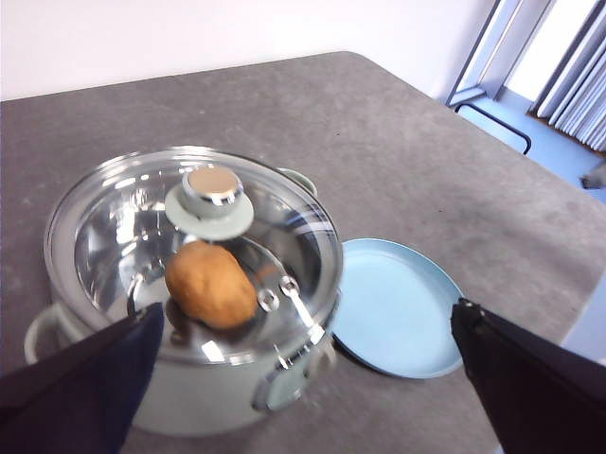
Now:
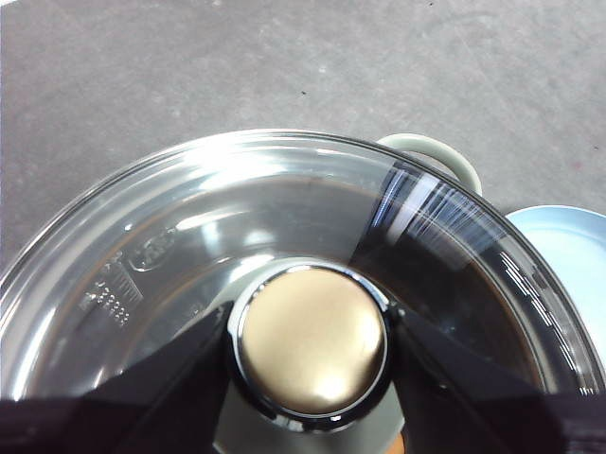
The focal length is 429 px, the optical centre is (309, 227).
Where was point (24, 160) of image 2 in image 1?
[62, 171]
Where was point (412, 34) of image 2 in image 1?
[322, 148]
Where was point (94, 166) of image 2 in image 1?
hidden
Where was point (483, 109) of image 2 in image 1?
[357, 192]
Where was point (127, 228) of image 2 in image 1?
[139, 174]
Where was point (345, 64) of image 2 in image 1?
[276, 156]
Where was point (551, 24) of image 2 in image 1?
[412, 156]
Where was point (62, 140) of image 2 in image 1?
[89, 165]
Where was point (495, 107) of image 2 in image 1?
[365, 192]
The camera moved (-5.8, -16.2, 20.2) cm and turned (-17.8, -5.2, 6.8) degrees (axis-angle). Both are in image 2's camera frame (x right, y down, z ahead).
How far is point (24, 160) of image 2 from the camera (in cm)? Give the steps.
Same point in image 1: (62, 171)
Lens distortion: small
Without the rotation = (62, 171) rotated by (17.8, 5.2, -6.8) degrees = (81, 62)
Parallax in y = 62 - 160 = -98 px
Pixels from centre = 62 - 227 = -165 px
Depth = (focal length · move down - pixels from centre · move ahead) / parallax = (429 · (-16.2) - (-165) · 20.2) / (-98) = (-6949.8 - (-3333)) / (-98) = -3616.8 / (-98) = 36.9 cm
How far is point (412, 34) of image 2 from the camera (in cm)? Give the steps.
Same point in image 1: (322, 148)
Lens distortion: small
Without the rotation = (322, 148) rotated by (17.8, 5.2, -6.8) degrees = (346, -8)
Parallax in x = 346 - 412 = -66 px
Pixels from centre = 346 - 309 = 37 px
Depth = (focal length · move right - pixels from centre · move ahead) / parallax = (429 · (-5.8) - 37 · 20.2) / (-66) = (-2488.2 - 747.4) / (-66) = -3235.6 / (-66) = 49.0 cm
